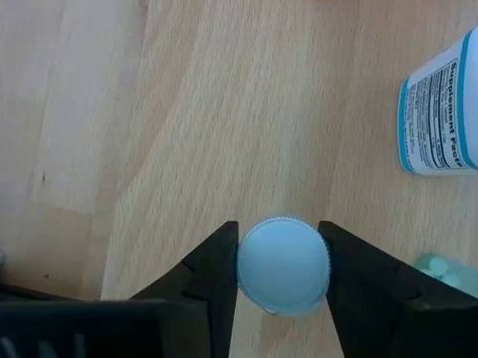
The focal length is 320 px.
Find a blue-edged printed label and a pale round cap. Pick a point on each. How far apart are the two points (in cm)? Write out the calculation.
Blue-edged printed label: at (435, 116), depth ~ 12.1 cm
Pale round cap: at (283, 266), depth ~ 8.9 cm
Difference in the image plane ~ 7.8 cm
Depth difference = 12.1 - 8.9 = 3.2 cm
Total distance = sqrt(difference in the image plane**2 + depth difference**2) = sqrt(7.8**2 + 3.2**2) = 8.4 cm
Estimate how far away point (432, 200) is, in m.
0.158
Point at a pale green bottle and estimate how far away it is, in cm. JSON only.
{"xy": [454, 273], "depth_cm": 15.0}
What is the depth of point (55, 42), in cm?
21.6
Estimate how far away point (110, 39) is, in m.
0.214
